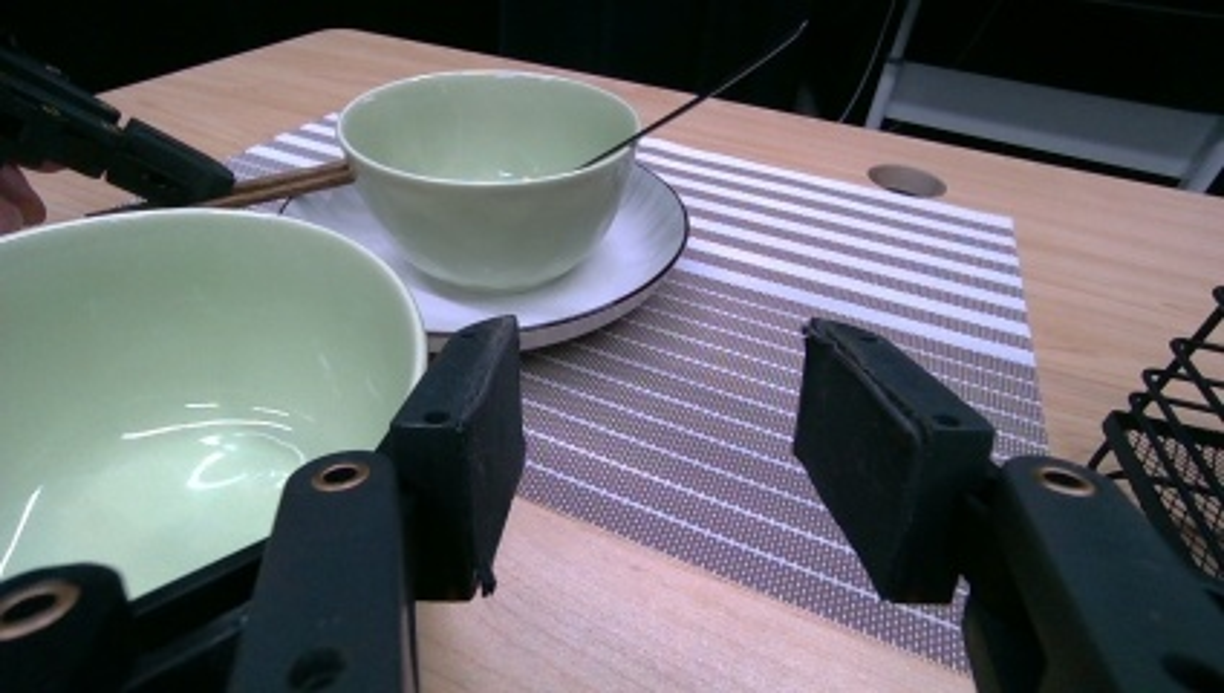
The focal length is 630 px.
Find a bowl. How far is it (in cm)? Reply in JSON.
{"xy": [469, 145], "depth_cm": 30.7}
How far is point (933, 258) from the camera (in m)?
0.332
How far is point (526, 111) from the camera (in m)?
0.304
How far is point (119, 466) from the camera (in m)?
0.160
